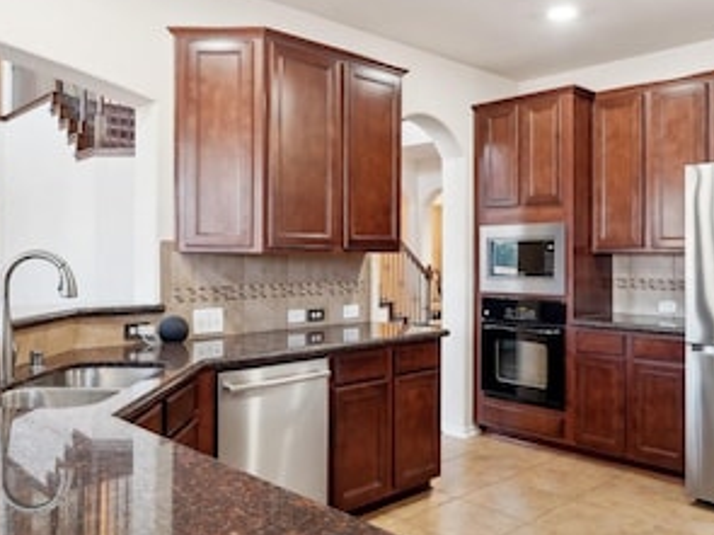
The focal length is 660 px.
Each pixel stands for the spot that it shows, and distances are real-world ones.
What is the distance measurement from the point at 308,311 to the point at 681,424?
229cm

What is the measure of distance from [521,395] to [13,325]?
3.32 metres

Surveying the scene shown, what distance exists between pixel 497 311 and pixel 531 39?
1.88m

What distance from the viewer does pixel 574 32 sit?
415 cm

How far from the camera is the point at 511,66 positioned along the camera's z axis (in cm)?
495

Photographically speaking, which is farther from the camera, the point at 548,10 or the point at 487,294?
the point at 487,294

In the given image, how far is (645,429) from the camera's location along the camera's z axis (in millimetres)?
4015

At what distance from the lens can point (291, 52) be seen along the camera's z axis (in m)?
3.26

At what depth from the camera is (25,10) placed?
276 cm

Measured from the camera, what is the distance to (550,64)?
488cm

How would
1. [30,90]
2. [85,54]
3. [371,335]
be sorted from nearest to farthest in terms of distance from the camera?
[85,54] → [371,335] → [30,90]

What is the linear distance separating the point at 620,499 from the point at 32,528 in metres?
3.39

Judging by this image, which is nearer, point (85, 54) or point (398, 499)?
point (85, 54)

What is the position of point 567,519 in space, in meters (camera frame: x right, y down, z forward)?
(1.08, 1.28, 3.38)

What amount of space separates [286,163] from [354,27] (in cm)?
135

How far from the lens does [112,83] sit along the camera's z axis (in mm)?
3062

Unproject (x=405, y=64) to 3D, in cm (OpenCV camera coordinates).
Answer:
(34, -140, 446)

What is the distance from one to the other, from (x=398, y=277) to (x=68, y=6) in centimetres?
661

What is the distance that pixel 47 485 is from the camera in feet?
3.96

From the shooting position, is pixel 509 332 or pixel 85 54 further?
pixel 509 332

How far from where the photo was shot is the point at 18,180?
7.72 m

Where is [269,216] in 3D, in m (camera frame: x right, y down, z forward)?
(-0.42, -0.25, 3.19)

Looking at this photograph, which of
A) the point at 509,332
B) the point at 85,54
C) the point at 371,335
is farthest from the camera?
the point at 509,332
